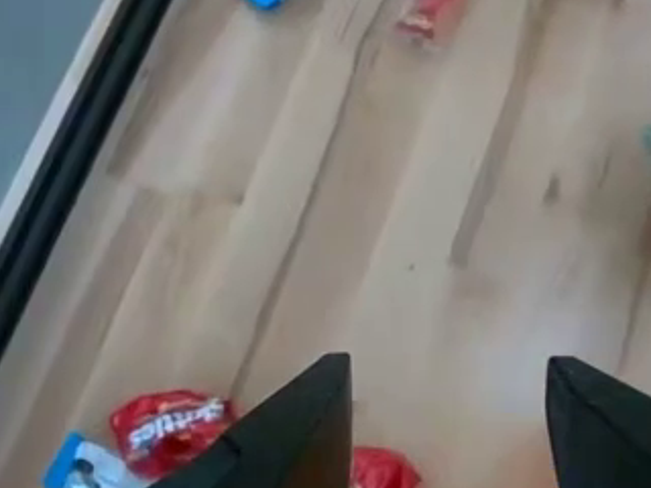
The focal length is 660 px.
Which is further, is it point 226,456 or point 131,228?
point 131,228

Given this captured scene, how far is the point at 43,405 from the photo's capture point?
39.9 centimetres

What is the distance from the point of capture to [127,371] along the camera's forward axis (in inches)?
15.74

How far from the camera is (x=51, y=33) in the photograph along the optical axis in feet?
4.588

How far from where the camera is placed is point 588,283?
389 millimetres

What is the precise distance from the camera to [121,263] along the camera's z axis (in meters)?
0.414

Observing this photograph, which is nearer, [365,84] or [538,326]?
[538,326]

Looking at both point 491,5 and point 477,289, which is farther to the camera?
point 491,5

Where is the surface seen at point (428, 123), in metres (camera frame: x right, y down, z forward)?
(0.066, -0.077, 0.419)

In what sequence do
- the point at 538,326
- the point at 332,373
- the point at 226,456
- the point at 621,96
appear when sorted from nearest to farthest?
the point at 226,456 < the point at 332,373 < the point at 538,326 < the point at 621,96

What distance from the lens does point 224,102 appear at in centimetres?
43.1

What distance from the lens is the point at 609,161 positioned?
1.327 feet

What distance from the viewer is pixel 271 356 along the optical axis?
1.296 feet

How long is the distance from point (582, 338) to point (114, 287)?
284 millimetres

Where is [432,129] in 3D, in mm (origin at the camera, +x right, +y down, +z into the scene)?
(69, -73, 417)

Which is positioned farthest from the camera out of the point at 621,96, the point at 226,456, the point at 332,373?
the point at 621,96

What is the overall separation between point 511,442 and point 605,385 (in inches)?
12.17

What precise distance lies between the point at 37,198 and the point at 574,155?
1.086 ft

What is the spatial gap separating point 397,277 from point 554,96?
0.156 meters

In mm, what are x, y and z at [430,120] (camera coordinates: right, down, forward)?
(68, -78, 419)

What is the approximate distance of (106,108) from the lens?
427 mm

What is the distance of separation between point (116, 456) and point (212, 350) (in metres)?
0.077

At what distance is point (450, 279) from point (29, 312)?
0.254 meters
